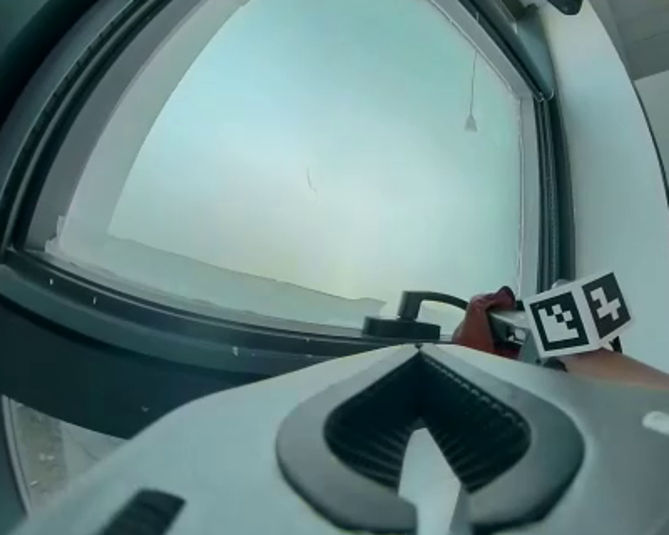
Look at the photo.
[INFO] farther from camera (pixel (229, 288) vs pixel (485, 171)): pixel (485, 171)
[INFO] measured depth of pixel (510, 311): 27.2 cm
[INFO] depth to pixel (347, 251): 31.4 cm
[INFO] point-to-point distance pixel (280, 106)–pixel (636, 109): 88.6 cm
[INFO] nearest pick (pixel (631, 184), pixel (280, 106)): pixel (280, 106)
